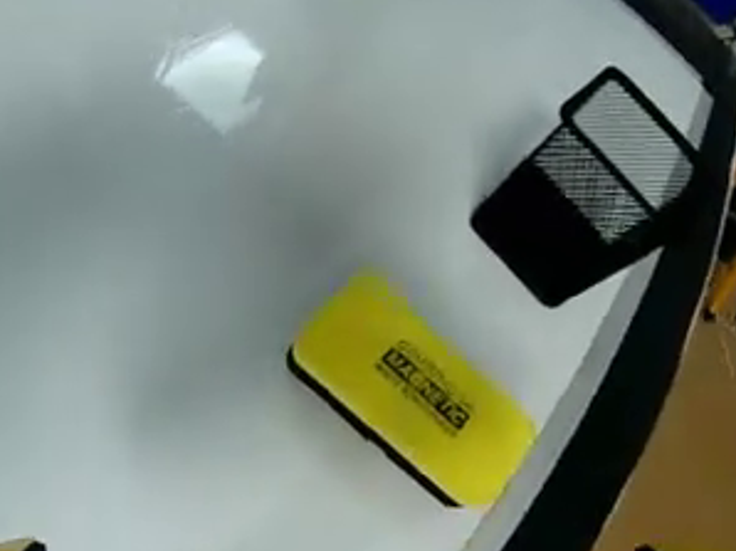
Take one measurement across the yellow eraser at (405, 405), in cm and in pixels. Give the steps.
Real size ≈ 5.0 cm
Edge pixels: (376, 438), (455, 353)
Apparent size = √((455 - 376)² + (438 - 353)²) = 116 px
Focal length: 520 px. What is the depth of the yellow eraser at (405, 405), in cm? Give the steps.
Depth = focal length · real size / apparent size = 520 · 5.0 / 116 = 22.4 cm
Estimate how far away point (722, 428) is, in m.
1.287
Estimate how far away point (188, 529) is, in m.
0.197
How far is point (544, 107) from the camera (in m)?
0.330
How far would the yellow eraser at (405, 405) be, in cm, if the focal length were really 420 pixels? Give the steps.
Depth = focal length · real size / apparent size = 420 · 5.0 / 116 = 18.1 cm
